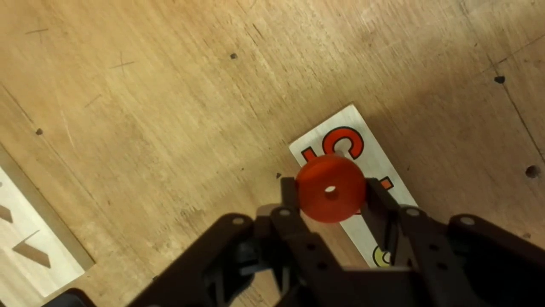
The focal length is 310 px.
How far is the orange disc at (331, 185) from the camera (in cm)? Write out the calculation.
Real size ≈ 3.6 cm
Opposite edges: (328, 155), (335, 223)
Size in the image = √((335 - 328)² + (223 - 155)²) = 68 px
Depth = focal length × real size / size in the image = 310 × 3.6 / 68 = 16.4 cm
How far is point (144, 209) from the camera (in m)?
0.26
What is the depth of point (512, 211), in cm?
22.7
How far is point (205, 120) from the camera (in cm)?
23.5
